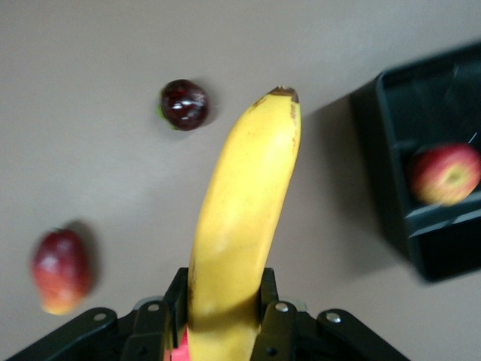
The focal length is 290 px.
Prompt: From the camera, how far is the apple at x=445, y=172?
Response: approximately 339mm

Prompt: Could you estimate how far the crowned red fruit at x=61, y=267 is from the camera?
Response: approximately 373mm

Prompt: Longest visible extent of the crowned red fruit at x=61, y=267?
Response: approximately 108mm

